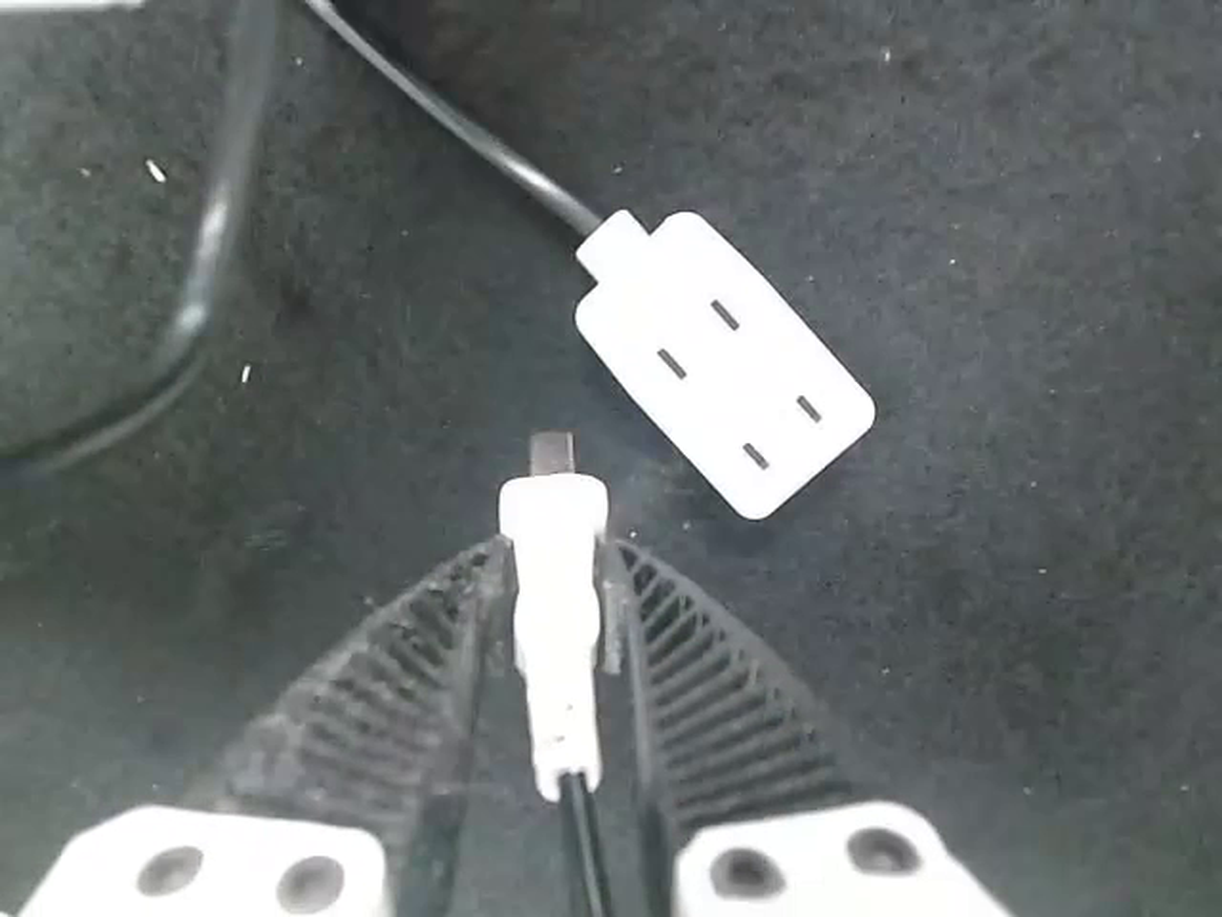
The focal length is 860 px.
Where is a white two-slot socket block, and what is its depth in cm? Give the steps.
Position in the image: (690, 325)
Edge pixels: (600, 227), (818, 473)
Span in pixels = sqrt((818 - 600)**2 + (473 - 227)**2) = 329 px
Physical span ~ 5.7 cm
Depth = focal length * physical span / span in pixels = 860 * 5.7 / 329 = 14.9 cm
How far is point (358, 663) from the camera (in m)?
0.098
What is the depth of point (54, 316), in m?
0.161
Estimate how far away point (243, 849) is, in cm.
7.4
